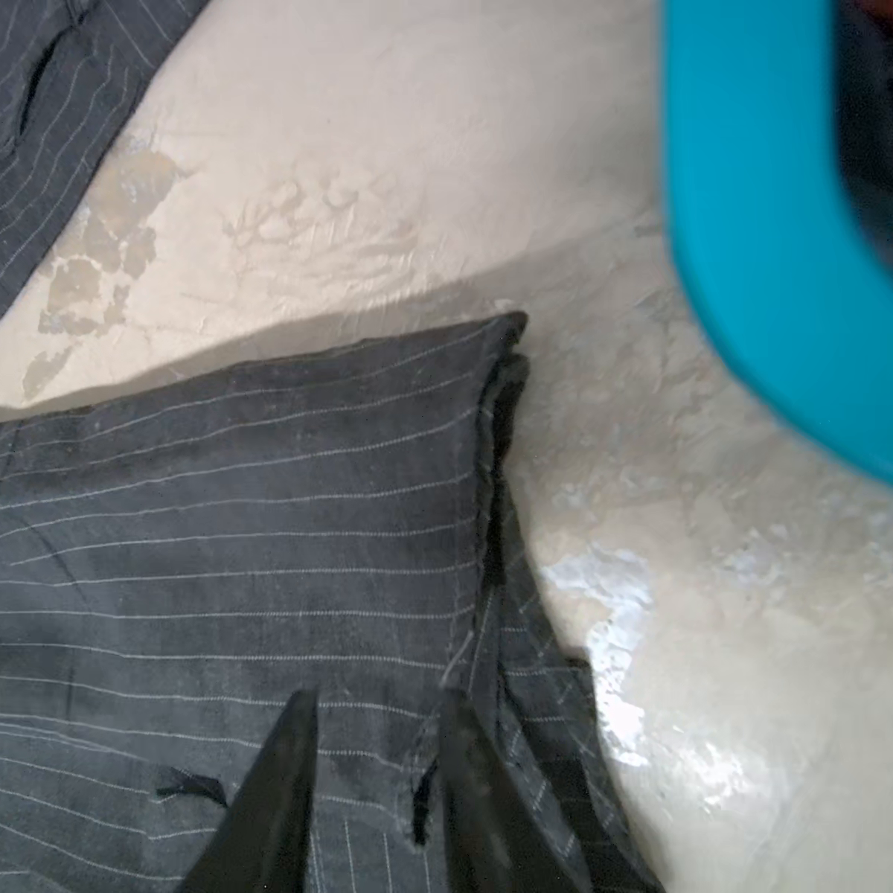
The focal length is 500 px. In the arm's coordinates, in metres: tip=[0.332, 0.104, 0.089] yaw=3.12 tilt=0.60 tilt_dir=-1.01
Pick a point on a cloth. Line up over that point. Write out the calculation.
Cloth: pixel (7, 627)
Spot straight below the gripper: (432, 642)
Gap right in the image: about -0.186 m
Gap up in the image: about -0.019 m, after correcting for the viewing angle (in raw pixels, the point is above the landing spot)
Image right, in the arm's axes = (cos(yaw), sin(yaw)) = (cos(3.12), sin(3.12)) = (-1.000, 0.022)
Image up, in the arm's axes = (-sin(yaw), cos(yaw)) = (-0.022, -1.000)
Move = gap right * image right + gap up * image up = -0.186 * (-1.000, 0.022) + (-0.019) * (-0.022, -1.000) = (0.186, 0.015) m
Target = tip + move = (0.332, 0.104) + (0.186, 0.015) = (0.518, 0.119) m
Length of the move = sqrt(0.186^2 + 0.015^2) = 0.187 m
Lined up before moving (within 0.02 m)? 0.187 >= 0.02, so no
